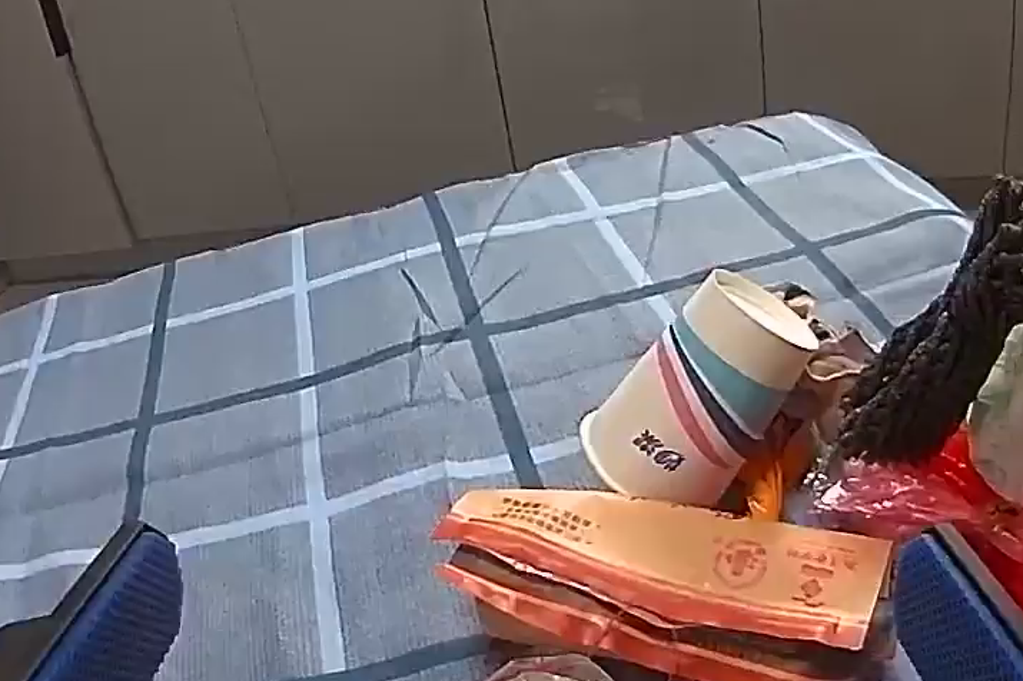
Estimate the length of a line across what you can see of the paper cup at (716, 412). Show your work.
Real size: about 5.7 cm
Edges: (646, 351), (756, 447)
Size in the image = sqrt((756 - 646)^2 + (447 - 351)^2) = 146 px
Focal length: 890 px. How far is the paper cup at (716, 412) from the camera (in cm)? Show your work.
Distance = focal length * real size / size in the image = 890 * 5.7 / 146 = 34.7 cm
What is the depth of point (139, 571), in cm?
9.6
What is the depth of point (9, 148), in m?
1.57
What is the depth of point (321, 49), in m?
1.41
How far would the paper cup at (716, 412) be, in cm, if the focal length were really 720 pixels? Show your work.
Distance = focal length * real size / size in the image = 720 * 5.7 / 146 = 28.1 cm
